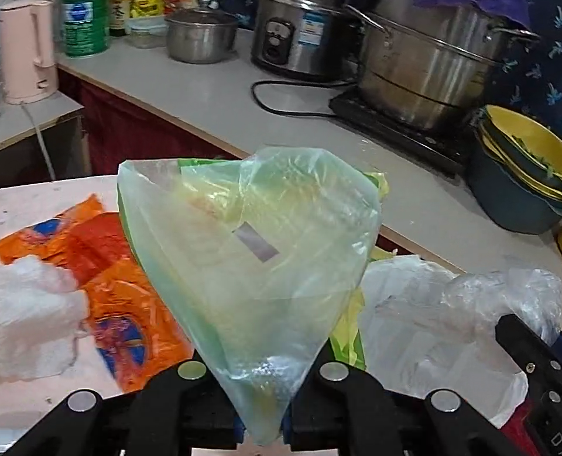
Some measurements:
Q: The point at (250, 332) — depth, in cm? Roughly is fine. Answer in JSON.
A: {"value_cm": 9}
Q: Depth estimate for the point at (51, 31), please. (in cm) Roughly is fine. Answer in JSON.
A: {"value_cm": 56}
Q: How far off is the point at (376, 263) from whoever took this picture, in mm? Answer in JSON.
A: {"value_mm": 422}
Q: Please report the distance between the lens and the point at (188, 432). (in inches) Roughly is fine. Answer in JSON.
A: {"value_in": 3}
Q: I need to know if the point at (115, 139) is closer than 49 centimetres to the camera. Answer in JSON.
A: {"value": false}
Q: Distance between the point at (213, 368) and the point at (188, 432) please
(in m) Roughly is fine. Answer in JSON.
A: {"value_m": 0.02}
